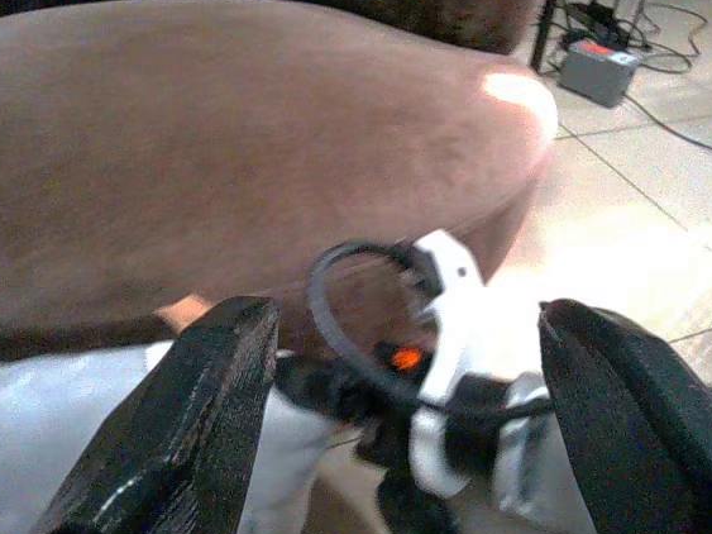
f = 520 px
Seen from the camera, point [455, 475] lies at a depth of 213 mm.
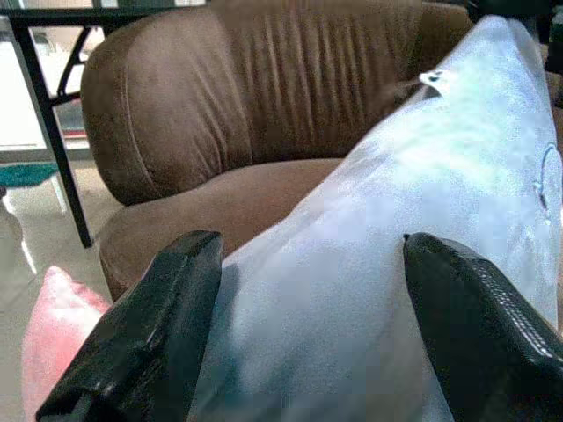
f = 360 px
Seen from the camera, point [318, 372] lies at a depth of 93 mm.
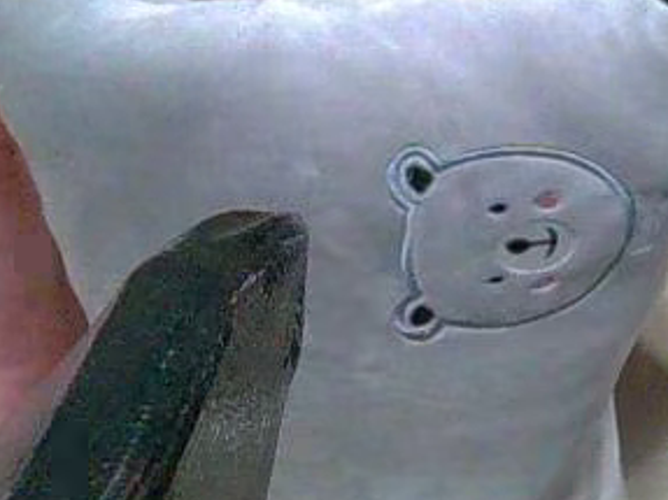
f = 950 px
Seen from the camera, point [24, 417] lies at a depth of 69 mm.
